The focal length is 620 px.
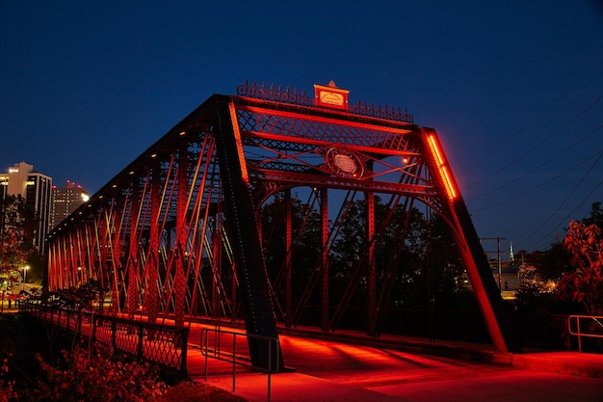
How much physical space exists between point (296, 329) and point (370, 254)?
4210mm

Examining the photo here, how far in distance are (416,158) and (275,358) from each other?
7.97 m

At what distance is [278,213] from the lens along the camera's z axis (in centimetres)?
3058

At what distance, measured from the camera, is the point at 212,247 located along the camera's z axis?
31.3 meters

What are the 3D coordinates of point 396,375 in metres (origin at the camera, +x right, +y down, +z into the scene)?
(1.79, 3.28, 11.66)

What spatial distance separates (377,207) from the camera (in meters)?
31.6

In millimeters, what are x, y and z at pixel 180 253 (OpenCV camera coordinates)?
(-3057, 1315, 15664)

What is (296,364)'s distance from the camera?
13000 mm

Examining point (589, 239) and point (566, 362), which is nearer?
point (566, 362)

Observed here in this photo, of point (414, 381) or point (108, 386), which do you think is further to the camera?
point (414, 381)

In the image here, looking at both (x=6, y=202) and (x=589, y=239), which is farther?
(x=6, y=202)

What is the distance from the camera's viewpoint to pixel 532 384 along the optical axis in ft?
34.2

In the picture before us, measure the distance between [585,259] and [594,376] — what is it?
24.7 ft

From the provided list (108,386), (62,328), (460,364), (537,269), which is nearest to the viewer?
(108,386)

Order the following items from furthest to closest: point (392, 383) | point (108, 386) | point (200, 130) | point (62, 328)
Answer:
point (62, 328) → point (200, 130) → point (392, 383) → point (108, 386)

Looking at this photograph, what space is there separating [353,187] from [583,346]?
633 centimetres

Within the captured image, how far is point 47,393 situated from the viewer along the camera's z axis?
686 centimetres

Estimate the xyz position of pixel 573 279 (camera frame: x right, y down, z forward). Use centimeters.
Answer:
(622, 178, 1417)

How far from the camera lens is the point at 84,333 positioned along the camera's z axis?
1867 centimetres

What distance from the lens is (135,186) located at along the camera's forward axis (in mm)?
21016

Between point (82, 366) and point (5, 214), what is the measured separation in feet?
57.2

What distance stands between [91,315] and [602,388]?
1174 cm

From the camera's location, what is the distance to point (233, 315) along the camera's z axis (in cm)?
2470
